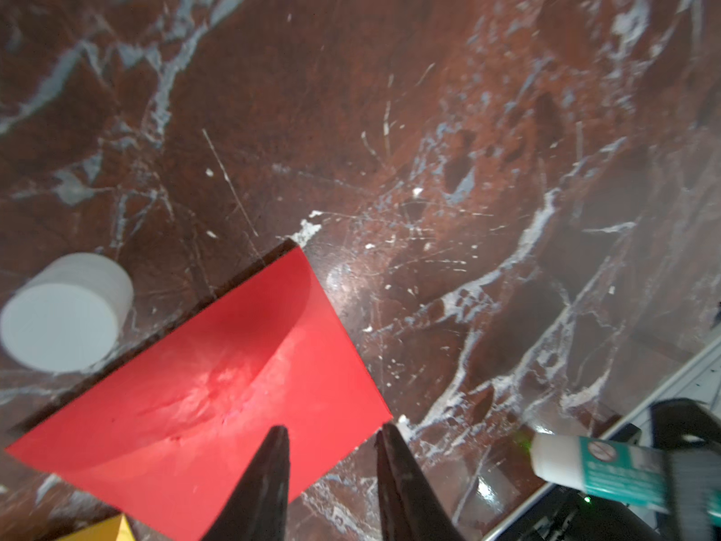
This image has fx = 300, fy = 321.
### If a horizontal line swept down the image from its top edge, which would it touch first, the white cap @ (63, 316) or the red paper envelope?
the white cap

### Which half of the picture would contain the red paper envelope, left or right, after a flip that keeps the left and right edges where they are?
left

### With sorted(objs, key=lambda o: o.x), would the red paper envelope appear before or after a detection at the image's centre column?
before

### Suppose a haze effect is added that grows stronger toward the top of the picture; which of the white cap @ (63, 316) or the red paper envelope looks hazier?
the white cap

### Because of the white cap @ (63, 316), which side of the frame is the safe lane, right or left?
right

